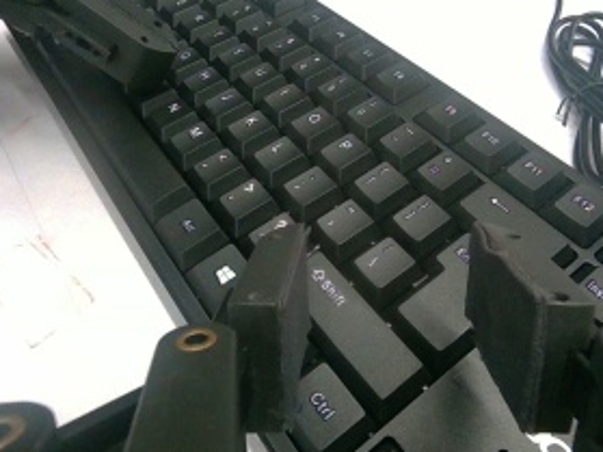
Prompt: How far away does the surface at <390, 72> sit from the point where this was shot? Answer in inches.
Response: 7.2

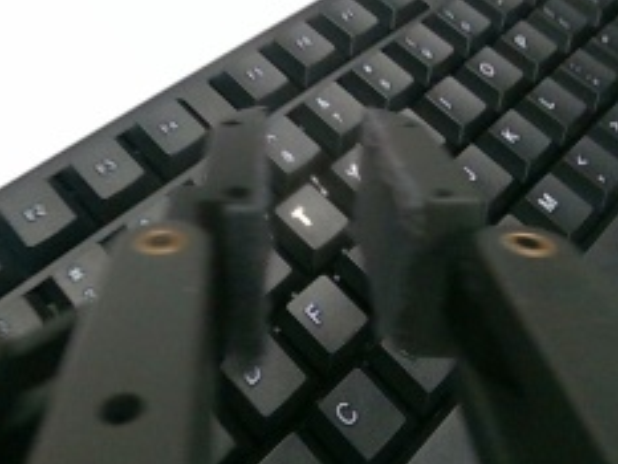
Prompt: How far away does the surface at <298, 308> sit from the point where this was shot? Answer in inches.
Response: 4.9

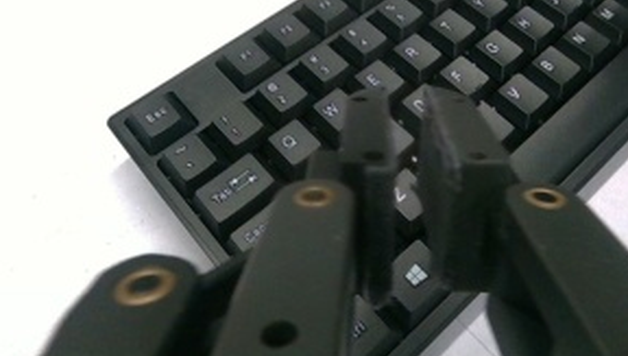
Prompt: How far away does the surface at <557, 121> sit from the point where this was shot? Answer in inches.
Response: 6.0

